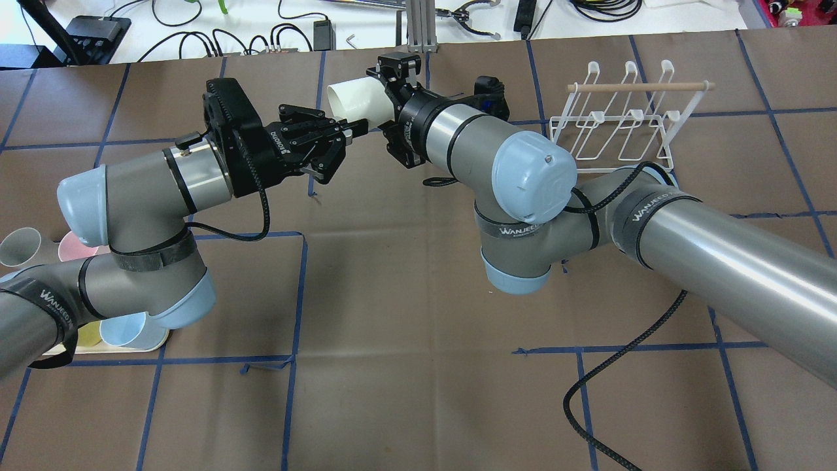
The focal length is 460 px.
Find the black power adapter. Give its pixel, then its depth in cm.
(324, 35), 119.8 cm
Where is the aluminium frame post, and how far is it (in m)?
(422, 39), 1.036 m
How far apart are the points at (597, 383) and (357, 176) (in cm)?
58.8
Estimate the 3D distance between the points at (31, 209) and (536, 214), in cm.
106.0
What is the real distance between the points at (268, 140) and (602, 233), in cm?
38.0
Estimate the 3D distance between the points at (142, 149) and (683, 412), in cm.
116.1
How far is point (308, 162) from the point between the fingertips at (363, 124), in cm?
9.4
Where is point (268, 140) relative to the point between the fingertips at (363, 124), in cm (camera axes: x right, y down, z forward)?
-9.6, 3.8, -8.4
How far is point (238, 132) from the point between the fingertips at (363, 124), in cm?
18.6
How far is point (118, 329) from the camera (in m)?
0.786
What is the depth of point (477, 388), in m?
0.761
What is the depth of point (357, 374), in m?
0.777
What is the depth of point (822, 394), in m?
0.729
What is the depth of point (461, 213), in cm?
89.4
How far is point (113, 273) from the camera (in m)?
0.497
